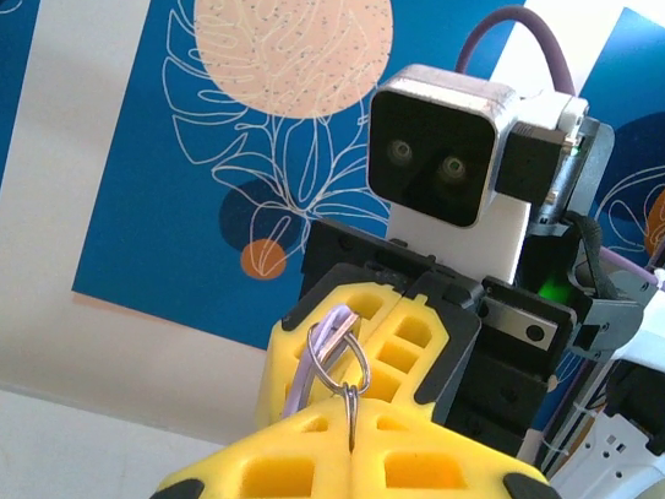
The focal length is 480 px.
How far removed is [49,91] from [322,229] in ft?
1.787

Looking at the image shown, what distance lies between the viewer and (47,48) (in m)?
0.562

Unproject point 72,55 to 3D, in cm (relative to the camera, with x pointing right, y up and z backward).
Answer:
(-30.5, 22.7, -56.7)

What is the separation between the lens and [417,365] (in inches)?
5.19

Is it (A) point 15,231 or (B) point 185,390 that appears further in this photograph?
(B) point 185,390

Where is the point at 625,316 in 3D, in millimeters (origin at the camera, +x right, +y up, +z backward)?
(158, -36, -254)

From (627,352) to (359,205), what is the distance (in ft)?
1.280

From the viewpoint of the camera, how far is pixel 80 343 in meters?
0.685

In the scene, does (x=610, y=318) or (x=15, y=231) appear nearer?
(x=610, y=318)

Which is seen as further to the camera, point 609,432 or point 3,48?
point 3,48

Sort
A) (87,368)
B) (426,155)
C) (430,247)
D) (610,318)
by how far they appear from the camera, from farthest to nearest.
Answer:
(87,368) → (610,318) → (430,247) → (426,155)

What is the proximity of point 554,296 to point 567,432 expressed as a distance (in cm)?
63.0

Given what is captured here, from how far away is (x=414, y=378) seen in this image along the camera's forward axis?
0.421 feet

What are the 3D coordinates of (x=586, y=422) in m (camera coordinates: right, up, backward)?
(0.398, -0.271, -0.742)

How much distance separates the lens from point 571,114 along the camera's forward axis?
5.84 inches

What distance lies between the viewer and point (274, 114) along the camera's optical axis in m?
0.607

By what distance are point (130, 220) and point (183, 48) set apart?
0.745ft

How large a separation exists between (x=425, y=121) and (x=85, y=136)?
1.873 feet

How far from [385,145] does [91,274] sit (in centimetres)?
60.6

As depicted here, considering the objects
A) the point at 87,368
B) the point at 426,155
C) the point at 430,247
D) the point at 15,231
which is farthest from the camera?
the point at 87,368

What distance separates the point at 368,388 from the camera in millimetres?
127

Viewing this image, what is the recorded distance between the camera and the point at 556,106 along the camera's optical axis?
14.8 cm

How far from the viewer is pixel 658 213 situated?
0.694m
